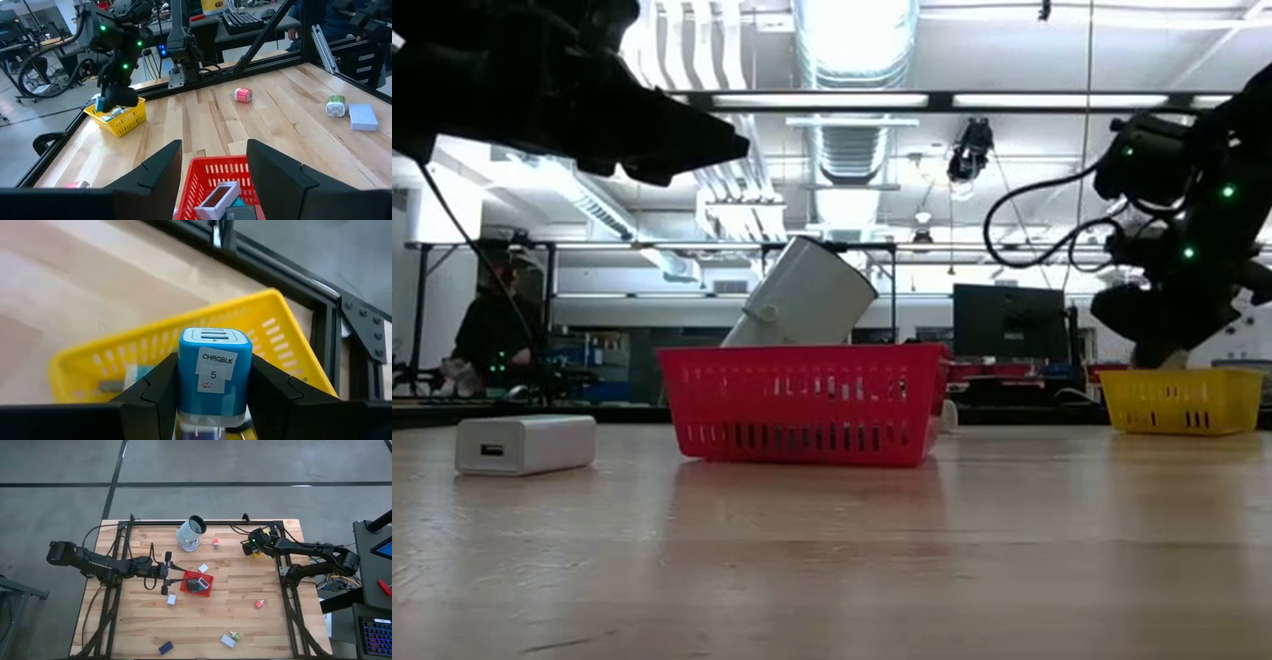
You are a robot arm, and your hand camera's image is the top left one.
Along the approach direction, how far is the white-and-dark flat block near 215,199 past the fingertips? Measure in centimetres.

10.0 cm

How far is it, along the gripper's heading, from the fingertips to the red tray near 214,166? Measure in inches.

5.4 in

